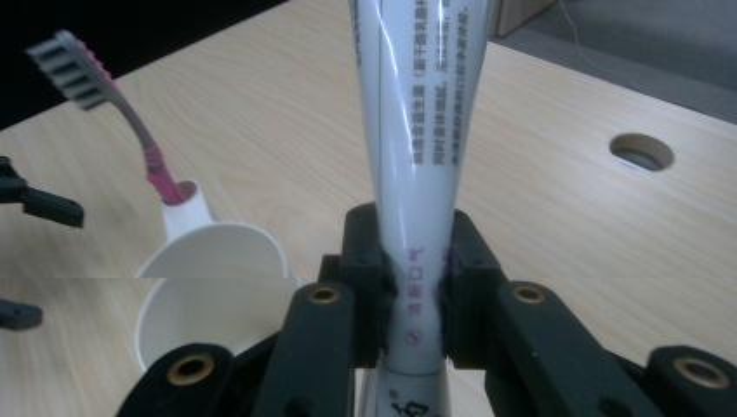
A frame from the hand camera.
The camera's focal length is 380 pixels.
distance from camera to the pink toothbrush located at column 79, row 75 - 5.8in
